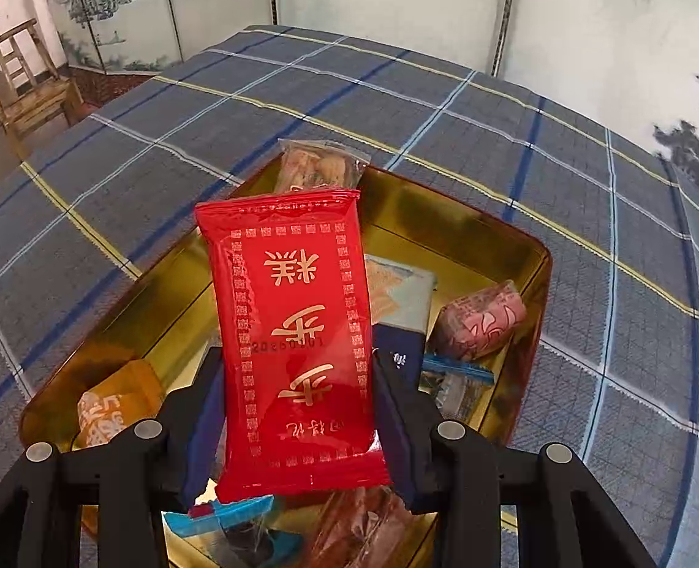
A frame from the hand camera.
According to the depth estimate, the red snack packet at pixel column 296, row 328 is 11.7 cm from the camera.
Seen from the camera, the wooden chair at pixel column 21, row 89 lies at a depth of 114.4 cm.
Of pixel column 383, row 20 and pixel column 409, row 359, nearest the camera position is pixel column 409, row 359.
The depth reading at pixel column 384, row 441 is 9.8 cm.
